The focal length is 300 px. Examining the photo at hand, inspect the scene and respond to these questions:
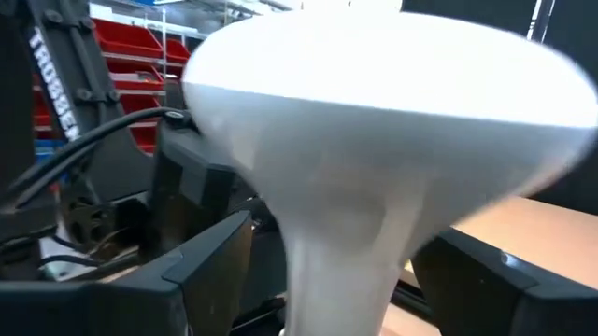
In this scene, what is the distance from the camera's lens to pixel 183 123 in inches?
6.76

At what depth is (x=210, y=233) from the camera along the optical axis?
8.1 centimetres

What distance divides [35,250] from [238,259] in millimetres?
449

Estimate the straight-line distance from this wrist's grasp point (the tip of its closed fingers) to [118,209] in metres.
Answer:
0.15

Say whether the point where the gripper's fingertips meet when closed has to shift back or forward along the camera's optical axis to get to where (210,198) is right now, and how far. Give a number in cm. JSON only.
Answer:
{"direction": "forward", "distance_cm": 4.3}

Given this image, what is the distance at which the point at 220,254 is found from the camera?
7.4 cm

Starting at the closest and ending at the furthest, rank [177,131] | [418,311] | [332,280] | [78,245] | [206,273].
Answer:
[206,273] < [332,280] < [177,131] < [78,245] < [418,311]

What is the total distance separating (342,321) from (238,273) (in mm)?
36

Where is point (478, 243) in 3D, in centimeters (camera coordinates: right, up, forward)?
(4.6, -2.0, 7.8)

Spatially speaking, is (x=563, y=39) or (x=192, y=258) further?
(x=563, y=39)

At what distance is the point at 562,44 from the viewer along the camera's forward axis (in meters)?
0.89

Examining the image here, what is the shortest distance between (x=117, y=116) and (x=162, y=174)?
9.2cm

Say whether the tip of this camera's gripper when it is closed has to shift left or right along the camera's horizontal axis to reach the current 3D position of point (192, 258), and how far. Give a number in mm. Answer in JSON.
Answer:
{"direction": "left", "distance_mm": 35}

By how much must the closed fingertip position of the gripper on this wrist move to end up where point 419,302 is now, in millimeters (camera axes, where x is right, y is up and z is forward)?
(162, -180, 332)

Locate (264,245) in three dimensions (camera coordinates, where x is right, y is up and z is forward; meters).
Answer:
(-0.018, -0.038, 0.146)

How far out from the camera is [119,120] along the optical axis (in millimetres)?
186

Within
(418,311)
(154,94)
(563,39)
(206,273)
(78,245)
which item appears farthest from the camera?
(154,94)

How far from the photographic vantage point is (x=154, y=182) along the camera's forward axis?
17.4cm

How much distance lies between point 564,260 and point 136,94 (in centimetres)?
329.7

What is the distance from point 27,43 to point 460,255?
30.0 centimetres

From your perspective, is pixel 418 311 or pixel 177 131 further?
pixel 418 311

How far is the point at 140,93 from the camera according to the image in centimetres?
294.9

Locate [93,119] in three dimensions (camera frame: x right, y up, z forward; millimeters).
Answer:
(-150, 35, 214)

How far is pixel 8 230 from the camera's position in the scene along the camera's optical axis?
1.172ft

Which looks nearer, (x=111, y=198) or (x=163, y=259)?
(x=163, y=259)

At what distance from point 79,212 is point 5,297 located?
7.58 inches

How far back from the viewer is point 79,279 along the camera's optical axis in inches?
16.70
